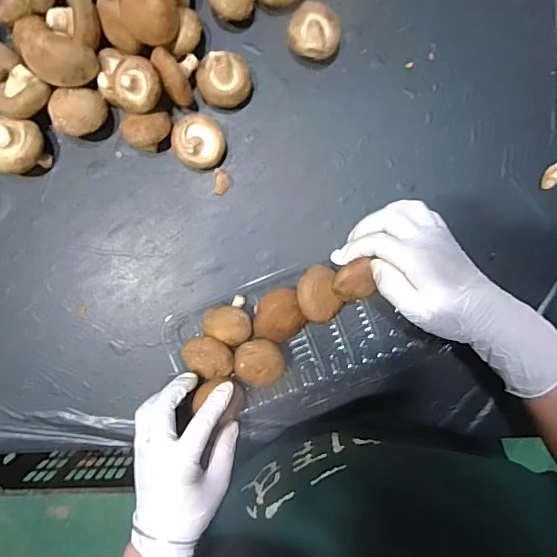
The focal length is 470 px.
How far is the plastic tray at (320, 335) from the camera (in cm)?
41.1
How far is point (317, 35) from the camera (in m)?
0.38
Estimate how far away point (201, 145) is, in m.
0.39
